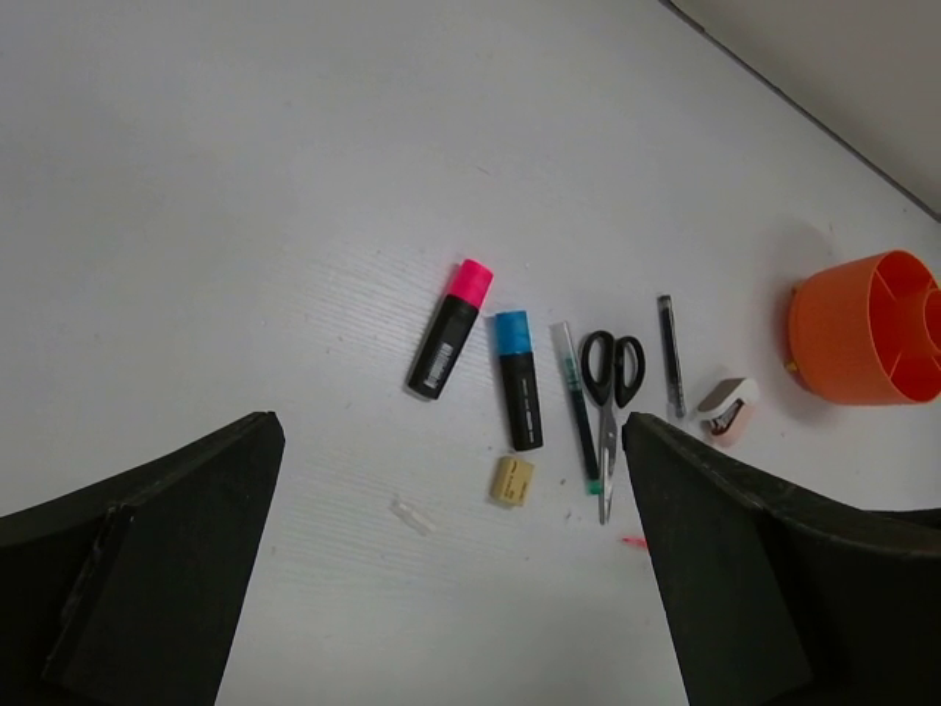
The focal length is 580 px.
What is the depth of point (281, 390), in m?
0.36
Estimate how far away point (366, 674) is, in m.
0.37
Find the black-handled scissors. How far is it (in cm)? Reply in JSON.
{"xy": [609, 389], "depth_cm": 47.4}
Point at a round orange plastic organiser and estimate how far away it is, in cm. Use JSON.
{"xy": [863, 322], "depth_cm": 51.1}
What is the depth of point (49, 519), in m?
0.08
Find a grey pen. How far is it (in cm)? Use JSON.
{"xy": [665, 302], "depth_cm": 51.9}
